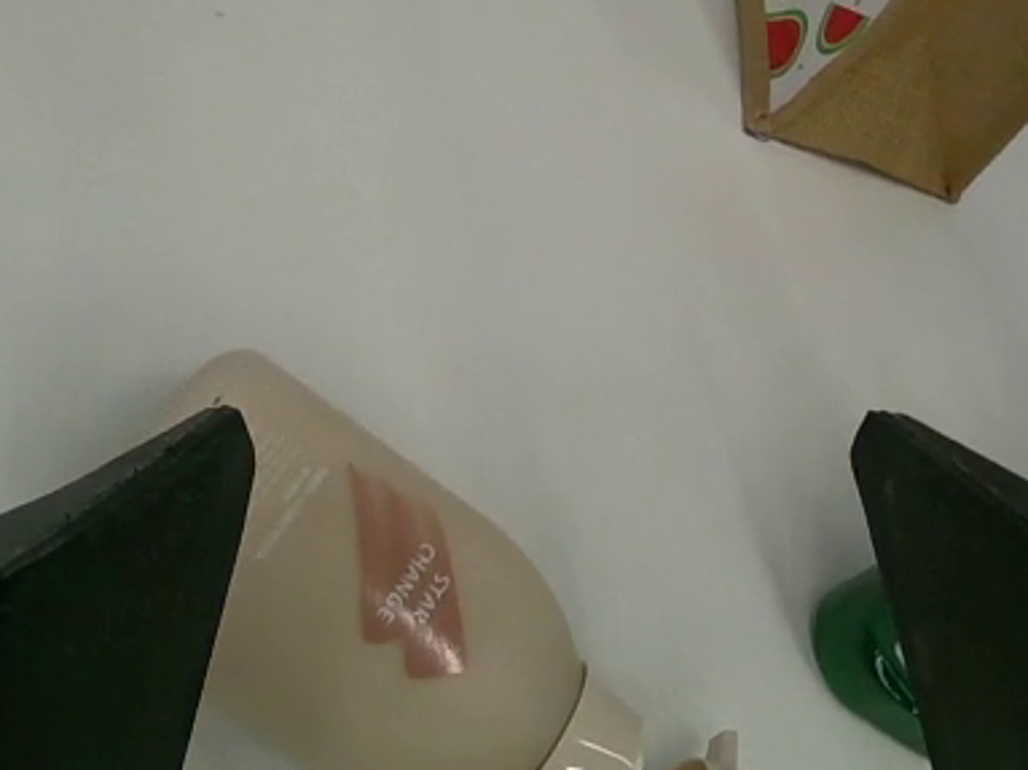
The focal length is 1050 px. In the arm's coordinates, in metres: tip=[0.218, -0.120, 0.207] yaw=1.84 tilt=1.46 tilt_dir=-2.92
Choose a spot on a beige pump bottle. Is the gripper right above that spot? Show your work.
Beige pump bottle: pixel (382, 623)
Spot straight below the gripper: (311, 681)
Error right in the picture ≈ 0.015 m
Error up in the picture ≈ 0.014 m
Picture right, in the arm's axes = (cos(yaw), sin(yaw)) = (cos(1.84), sin(1.84)) = (-0.266, 0.964)
Picture up, in the arm's axes = (-sin(yaw), cos(yaw)) = (-0.964, -0.266)
Move = error right * picture right + error up * picture up = 0.015 * (-0.266, 0.964) + 0.014 * (-0.964, -0.266) = (-0.017, 0.011) m
Goal = tip + move = (0.218, -0.120) + (-0.017, 0.011) = (0.201, -0.109) m
Distance to move = sqrt((-0.017)^2 + 0.011^2) = 0.02025 m
Lined up (within 0.02 m)? 0.02025 >= 0.02, so no
